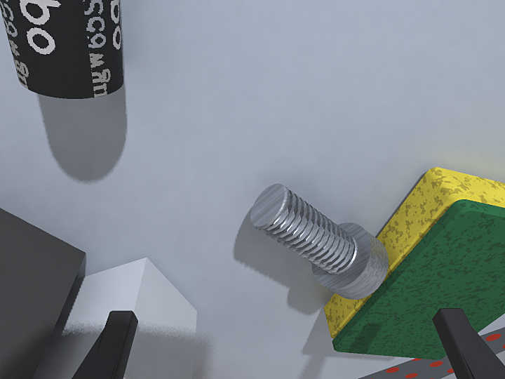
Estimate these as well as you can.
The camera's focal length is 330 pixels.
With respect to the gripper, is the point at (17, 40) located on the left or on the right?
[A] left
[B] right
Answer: A
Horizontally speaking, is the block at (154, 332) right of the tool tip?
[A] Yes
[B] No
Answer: B
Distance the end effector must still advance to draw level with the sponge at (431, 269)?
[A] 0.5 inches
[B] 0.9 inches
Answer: B
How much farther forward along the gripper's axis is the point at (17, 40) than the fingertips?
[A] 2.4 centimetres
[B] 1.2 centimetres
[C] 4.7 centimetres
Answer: A
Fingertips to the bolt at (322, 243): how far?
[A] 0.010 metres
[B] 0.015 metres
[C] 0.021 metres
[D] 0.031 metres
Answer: D
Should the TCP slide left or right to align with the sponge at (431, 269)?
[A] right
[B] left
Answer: A
